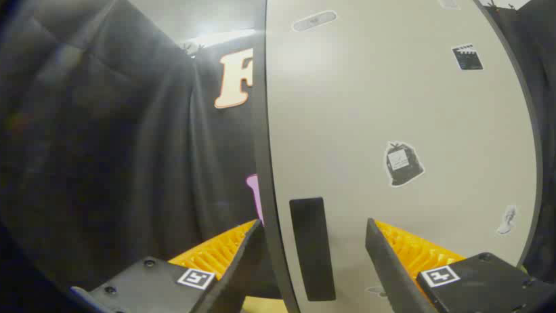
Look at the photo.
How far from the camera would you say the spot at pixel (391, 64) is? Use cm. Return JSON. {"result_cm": 19.0}
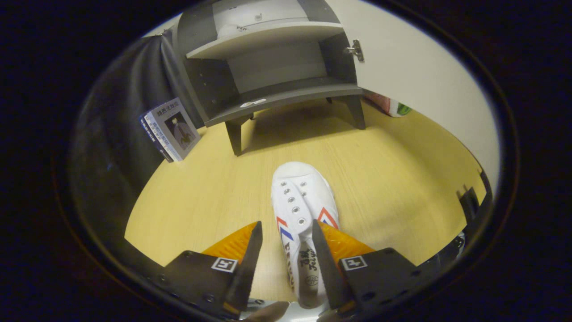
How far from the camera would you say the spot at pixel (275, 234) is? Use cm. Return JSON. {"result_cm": 20.0}
